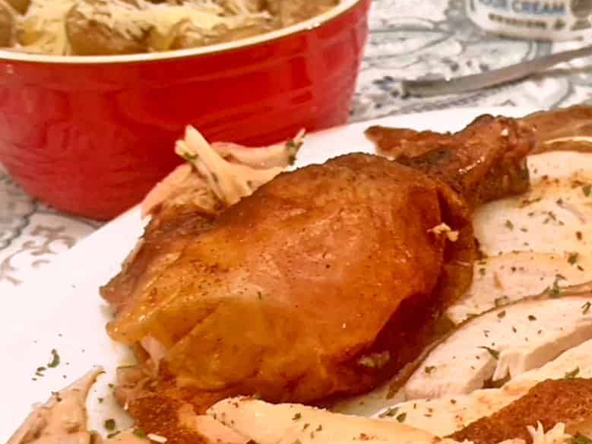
Checking: how far is the roasted potato seen at x=101, y=30 from my camera right now? Give it in inches. 23.0 inches
Distance of the point at x=125, y=399 from the lens? Give it in inches. 19.6 inches
Tell me the distance from the viewpoint to the metal utensil seen at x=493, y=74. Give it in inches. 28.2 inches
What's the distance to the point at x=245, y=121 from the camera position? Give it in inches. 23.0 inches
How far off is the point at x=163, y=32 from whoever took this picture? Give it in inches. 23.3 inches
What depth does the camera see the point at x=84, y=125 at? Give it in inches. 22.2 inches
Calculate the distance from the roasted potato seen at x=101, y=30 to the point at x=84, y=125. Give it in inches. 1.7 inches
